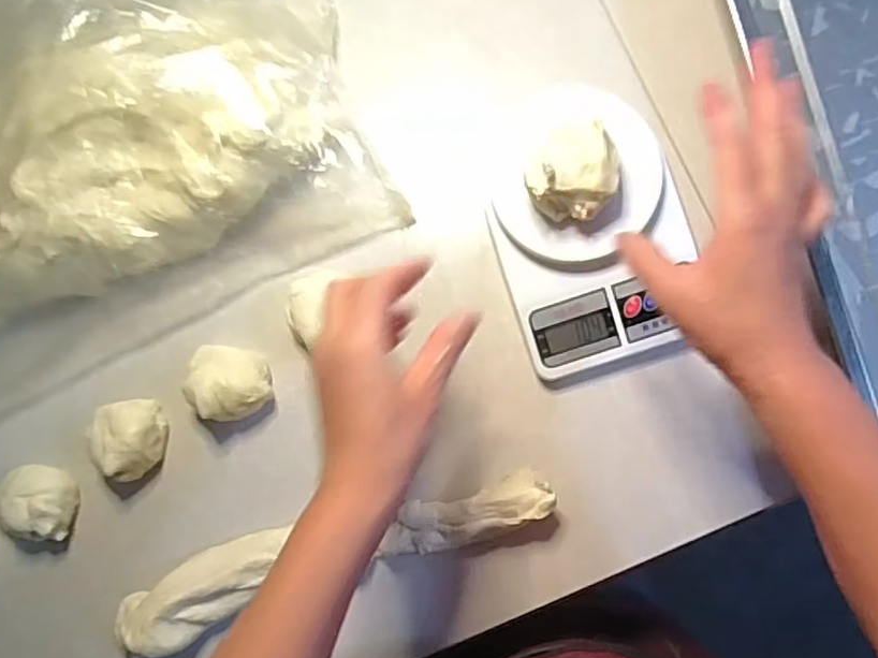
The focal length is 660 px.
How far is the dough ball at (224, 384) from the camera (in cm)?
51.5
